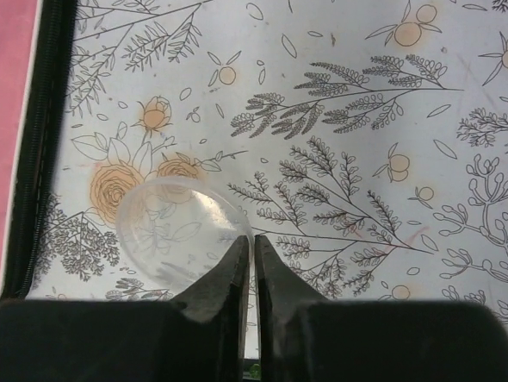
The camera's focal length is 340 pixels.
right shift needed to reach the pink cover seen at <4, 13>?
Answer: Nope.
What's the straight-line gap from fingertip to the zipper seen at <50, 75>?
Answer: 15.2 centimetres.
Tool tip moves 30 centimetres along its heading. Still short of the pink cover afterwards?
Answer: Nope.
